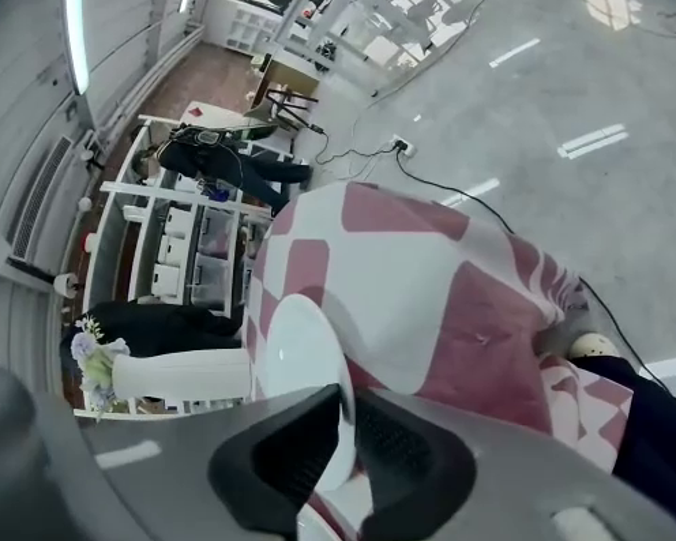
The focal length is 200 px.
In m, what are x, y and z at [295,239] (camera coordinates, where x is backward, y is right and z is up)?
(-0.202, -0.042, 0.031)

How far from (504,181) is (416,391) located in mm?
805

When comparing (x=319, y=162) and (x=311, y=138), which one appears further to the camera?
(x=311, y=138)

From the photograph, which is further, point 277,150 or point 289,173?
point 277,150

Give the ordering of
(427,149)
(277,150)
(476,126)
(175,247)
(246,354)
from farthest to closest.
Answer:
(277,150)
(175,247)
(427,149)
(476,126)
(246,354)

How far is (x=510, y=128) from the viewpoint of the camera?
532 mm

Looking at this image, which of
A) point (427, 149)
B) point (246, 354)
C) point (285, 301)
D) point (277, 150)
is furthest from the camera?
point (277, 150)

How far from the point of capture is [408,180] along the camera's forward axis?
93.1 centimetres

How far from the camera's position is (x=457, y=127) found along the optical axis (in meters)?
0.718

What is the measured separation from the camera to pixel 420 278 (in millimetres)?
81

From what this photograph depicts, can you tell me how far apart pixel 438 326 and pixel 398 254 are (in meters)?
0.037

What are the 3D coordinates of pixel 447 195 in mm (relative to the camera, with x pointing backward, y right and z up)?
(-751, 436, 309)

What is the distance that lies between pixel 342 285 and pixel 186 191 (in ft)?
7.607

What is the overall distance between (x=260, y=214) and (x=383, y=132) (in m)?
1.423

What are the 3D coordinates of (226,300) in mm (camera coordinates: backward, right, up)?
(-1712, -991, -254)

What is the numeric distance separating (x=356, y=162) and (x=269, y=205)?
1.008m

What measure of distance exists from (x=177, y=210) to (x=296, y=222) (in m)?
2.171

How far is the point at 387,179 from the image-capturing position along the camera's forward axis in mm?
1051

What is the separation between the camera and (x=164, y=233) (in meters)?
1.590

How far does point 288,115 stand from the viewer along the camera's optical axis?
100.00 inches

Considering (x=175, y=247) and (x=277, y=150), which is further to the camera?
(x=277, y=150)

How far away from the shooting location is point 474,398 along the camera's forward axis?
0.056m

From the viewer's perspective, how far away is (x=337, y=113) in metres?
1.683
